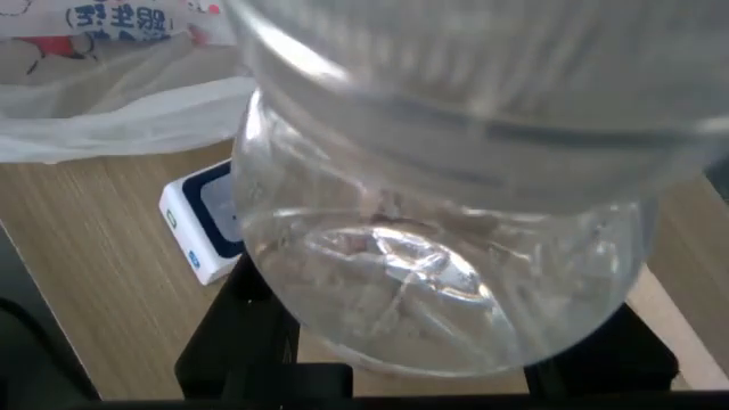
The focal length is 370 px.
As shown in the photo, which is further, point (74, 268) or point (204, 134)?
point (204, 134)

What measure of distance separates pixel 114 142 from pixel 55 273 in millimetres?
133

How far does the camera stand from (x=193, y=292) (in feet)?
1.187

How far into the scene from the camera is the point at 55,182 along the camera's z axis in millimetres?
341

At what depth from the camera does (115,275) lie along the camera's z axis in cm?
33.7

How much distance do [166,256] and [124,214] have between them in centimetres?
5.7

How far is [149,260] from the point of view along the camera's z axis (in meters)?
0.354

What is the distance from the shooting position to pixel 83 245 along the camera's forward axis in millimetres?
333

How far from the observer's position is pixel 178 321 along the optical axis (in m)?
0.347

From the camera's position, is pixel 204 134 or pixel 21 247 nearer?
pixel 21 247

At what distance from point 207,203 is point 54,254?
0.437ft

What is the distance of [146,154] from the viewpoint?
0.388m

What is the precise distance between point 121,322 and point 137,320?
1.2cm

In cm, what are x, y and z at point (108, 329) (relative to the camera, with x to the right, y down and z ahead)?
(-22.2, 11.0, 32.0)

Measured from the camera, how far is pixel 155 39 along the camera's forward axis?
0.433m

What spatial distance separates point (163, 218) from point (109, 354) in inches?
5.10

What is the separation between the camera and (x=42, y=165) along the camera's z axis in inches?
13.45

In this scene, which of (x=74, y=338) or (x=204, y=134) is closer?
(x=74, y=338)

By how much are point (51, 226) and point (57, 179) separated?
46 mm

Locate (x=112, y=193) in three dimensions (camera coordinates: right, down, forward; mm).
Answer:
(-245, -10, 359)

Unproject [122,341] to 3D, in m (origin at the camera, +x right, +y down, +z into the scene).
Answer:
(-0.211, 0.121, 0.322)
